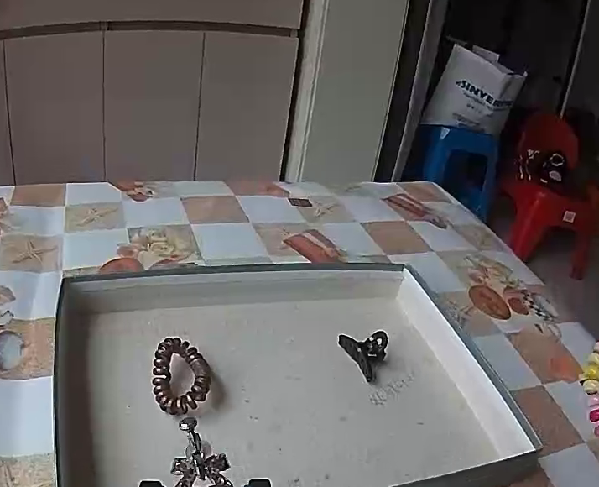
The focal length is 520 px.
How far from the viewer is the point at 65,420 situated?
0.846 feet

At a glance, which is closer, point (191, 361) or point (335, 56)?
point (191, 361)

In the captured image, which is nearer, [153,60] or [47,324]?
[47,324]

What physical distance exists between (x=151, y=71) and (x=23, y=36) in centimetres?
39.2

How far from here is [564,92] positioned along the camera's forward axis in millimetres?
2171

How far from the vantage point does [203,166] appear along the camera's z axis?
166.9 centimetres

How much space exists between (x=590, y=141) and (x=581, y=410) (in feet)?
8.91

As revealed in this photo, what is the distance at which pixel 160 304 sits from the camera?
38.8cm

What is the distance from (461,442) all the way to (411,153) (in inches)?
61.53

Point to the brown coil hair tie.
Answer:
(183, 376)

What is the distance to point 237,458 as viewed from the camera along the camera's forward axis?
0.28m

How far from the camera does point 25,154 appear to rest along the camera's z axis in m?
1.42

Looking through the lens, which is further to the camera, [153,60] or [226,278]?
[153,60]

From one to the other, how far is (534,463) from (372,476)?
0.12 m

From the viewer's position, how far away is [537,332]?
470 millimetres

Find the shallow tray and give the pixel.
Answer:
(468, 335)

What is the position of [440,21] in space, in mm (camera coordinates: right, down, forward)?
(461, -713, 1496)

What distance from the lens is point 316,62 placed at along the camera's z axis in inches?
58.07

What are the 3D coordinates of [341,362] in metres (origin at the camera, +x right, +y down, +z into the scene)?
(0.031, 0.086, 0.373)
